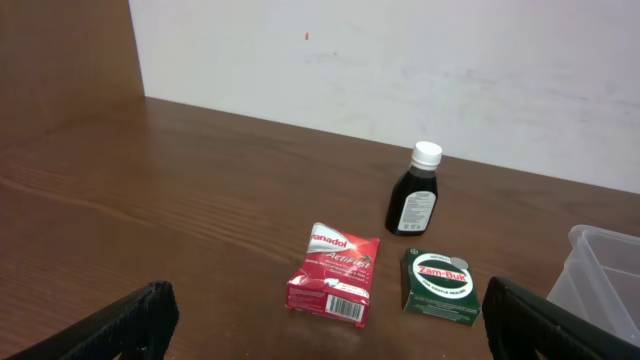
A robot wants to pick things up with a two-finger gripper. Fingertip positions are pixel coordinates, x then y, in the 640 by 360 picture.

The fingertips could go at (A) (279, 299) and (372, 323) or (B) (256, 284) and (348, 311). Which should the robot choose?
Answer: A

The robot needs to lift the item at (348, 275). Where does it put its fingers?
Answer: [[294, 268], [379, 290]]

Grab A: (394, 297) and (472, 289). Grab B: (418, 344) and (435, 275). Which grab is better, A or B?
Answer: A

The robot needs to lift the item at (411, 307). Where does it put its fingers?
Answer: [[389, 278], [477, 299]]

